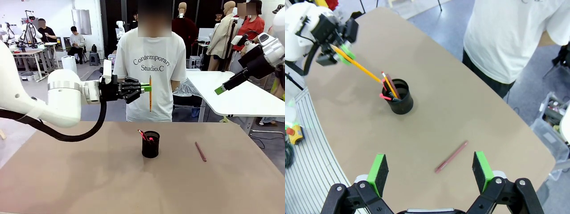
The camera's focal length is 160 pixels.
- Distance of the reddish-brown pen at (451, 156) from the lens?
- 48.1 cm
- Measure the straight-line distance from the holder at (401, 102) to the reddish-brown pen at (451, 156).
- 22.4 cm
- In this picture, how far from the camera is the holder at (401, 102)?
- 47.6 cm
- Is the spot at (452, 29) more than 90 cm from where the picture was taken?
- yep
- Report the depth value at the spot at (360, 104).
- 57.5 cm
